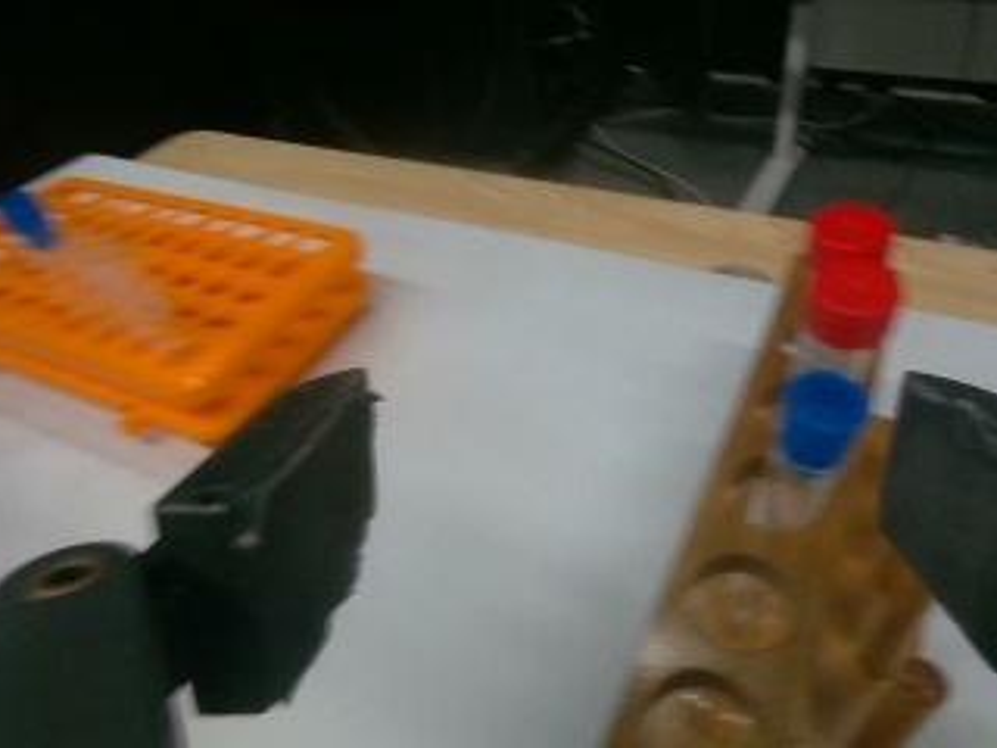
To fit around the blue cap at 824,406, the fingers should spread 0.5 inches.
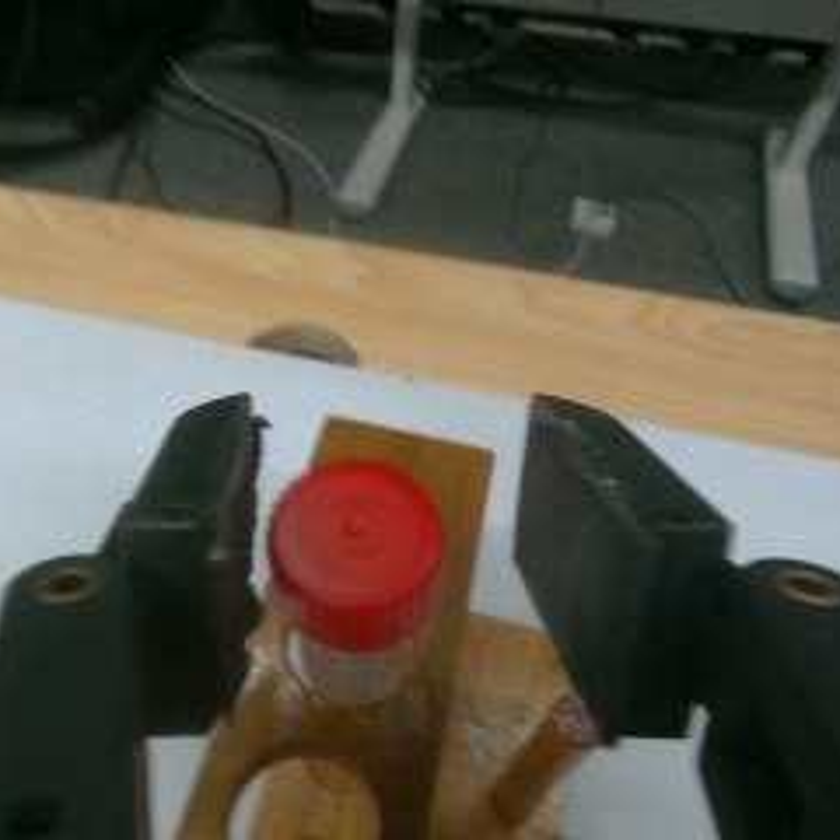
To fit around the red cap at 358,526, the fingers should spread 0.7 inches.
